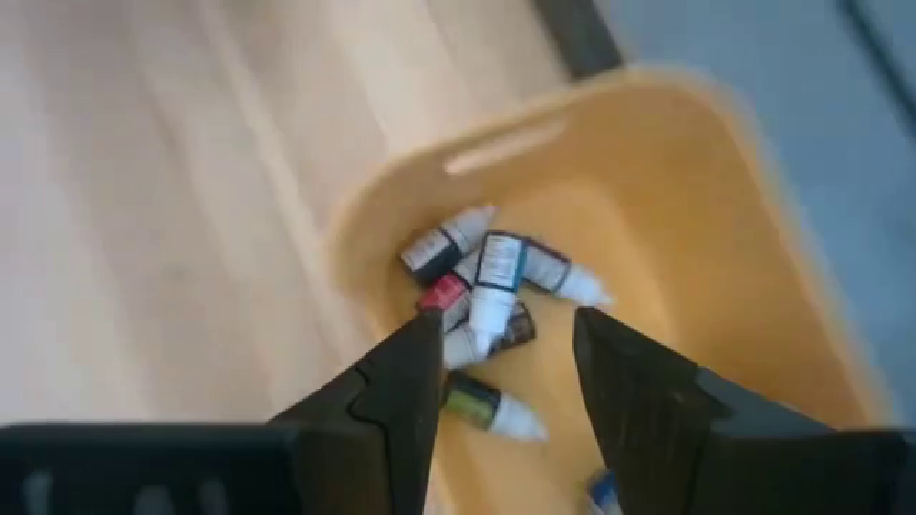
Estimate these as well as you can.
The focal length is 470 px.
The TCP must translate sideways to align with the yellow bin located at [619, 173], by 6 centimeters right.
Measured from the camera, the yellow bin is 21 centimeters away.
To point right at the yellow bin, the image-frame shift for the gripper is up.
